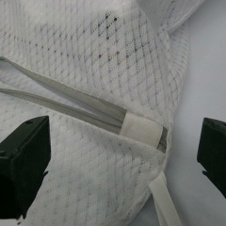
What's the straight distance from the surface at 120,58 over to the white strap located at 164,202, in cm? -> 9.4 cm
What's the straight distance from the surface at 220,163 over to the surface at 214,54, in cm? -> 14.2 cm
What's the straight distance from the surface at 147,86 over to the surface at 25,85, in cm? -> 10.5 cm
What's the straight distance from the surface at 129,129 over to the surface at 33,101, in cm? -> 9.0 cm
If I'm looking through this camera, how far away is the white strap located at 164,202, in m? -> 0.098 m
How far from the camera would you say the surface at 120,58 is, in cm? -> 14.3 cm
